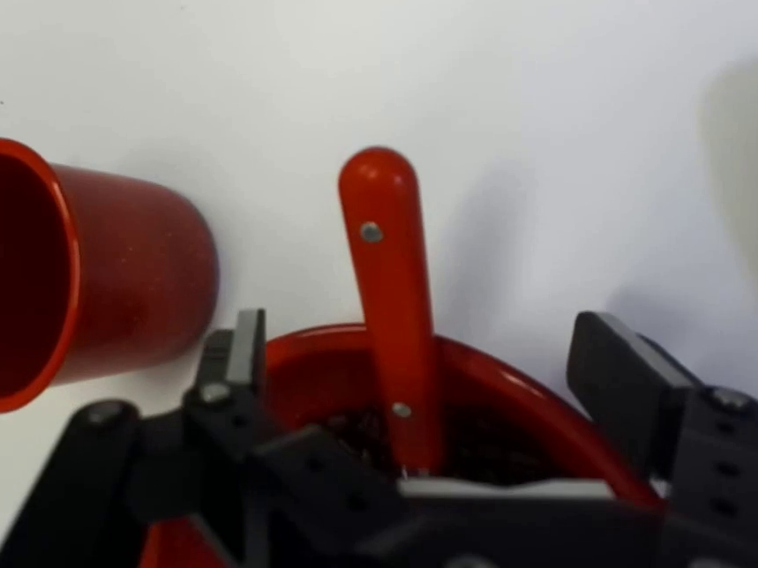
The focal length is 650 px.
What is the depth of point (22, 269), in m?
0.278
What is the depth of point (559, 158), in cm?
20.2
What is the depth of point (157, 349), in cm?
24.7
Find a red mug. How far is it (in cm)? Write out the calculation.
Location: (97, 246)
Edge pixels: (17, 143), (91, 376)
Span in the image = √((91 − 17)² + (376 − 143)²) = 244 px
Physical span ≈ 8.0 cm
Distance from the camera = focal length × physical span ÷ span in the image = 650 × 8.0 ÷ 244 = 21.3 cm
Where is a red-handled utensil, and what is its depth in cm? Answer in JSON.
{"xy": [379, 196], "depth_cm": 13.6}
